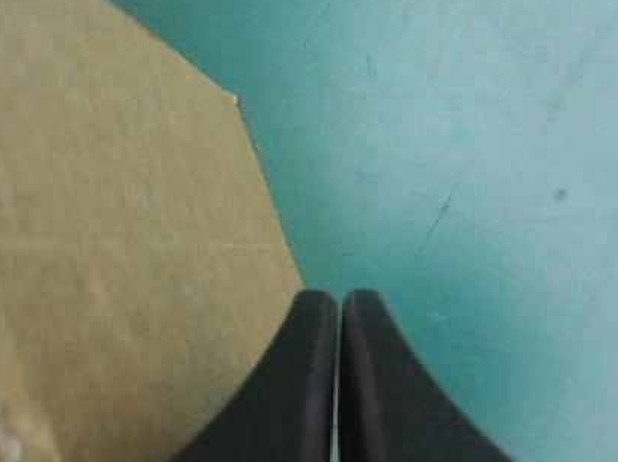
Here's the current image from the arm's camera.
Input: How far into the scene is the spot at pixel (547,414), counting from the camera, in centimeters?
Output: Approx. 23.7 centimeters
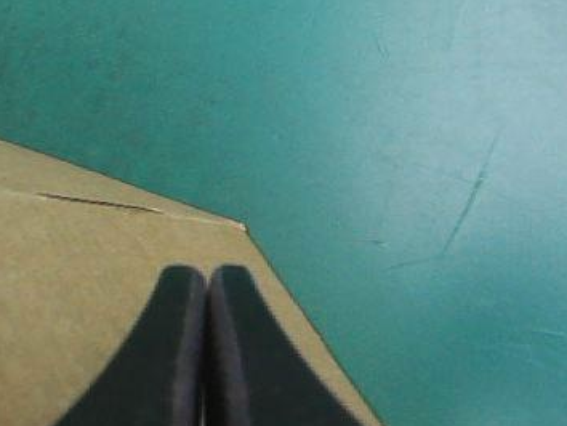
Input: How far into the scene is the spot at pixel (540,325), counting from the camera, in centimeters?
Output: Approx. 25.1 centimeters
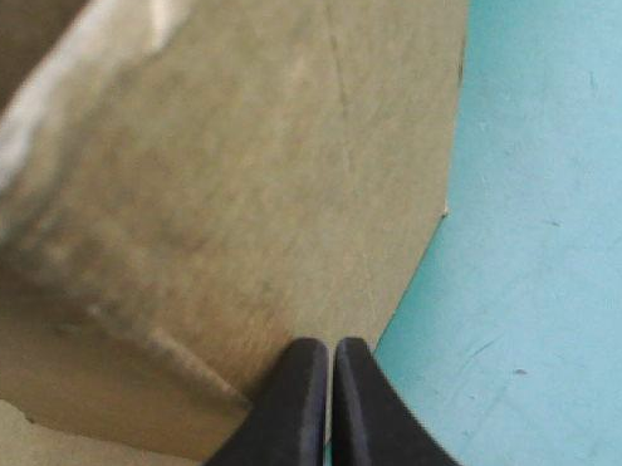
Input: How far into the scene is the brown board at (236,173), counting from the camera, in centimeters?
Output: Approx. 8.1 centimeters
